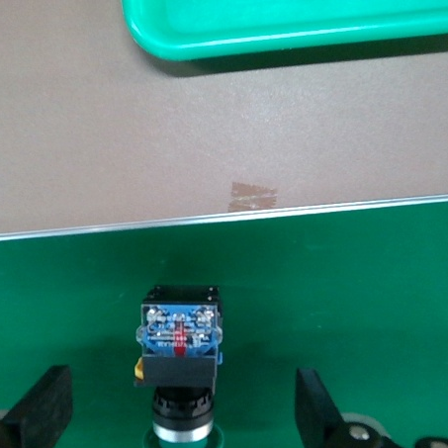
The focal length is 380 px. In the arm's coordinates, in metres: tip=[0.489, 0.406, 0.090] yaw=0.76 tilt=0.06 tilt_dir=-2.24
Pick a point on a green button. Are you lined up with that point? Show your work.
Green button: at (179, 381)
Where the gripper would land: (187, 378)
Offset right in the picture: about -0.001 m
Offset up in the picture: about 0.006 m
Picture right, in the arm's axes = (cos(yaw), sin(yaw)) = (cos(0.76), sin(0.76)) = (0.725, 0.689)
Picture up, in the arm's axes = (-sin(yaw), cos(yaw)) = (-0.689, 0.725)
Move = offset right * picture right + offset up * picture up = -0.001 * (0.725, 0.689) + 0.006 * (-0.689, 0.725) = (-0.005, 0.004) m
Goal = tip + move = (0.489, 0.406) + (-0.005, 0.004) = (0.484, 0.410) m
Length of the move = sqrt((-0.005)^2 + 0.004^2) = 0.006 m
Lined up (within 0.02 m)? 0.006 < 0.02, so yes
